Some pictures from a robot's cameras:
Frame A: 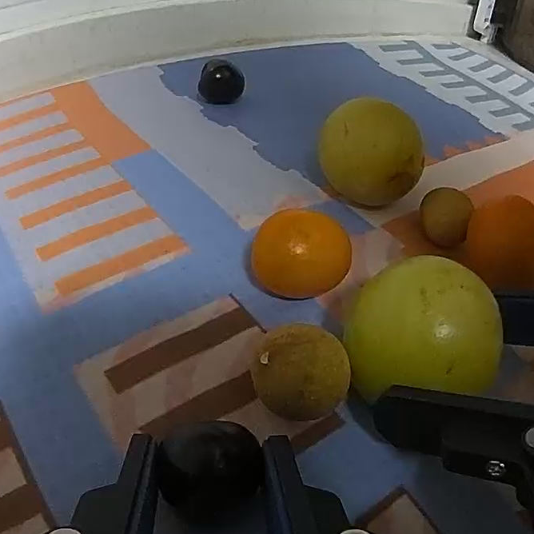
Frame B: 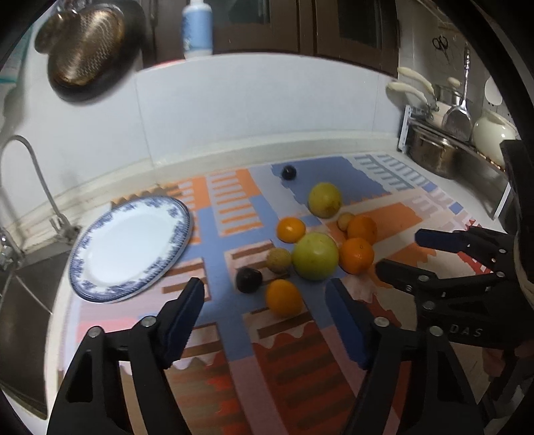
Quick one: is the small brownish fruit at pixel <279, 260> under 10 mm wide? Nope.
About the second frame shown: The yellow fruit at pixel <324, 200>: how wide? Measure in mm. 48 mm, roughly.
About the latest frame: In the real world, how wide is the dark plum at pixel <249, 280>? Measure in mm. Roughly 27 mm.
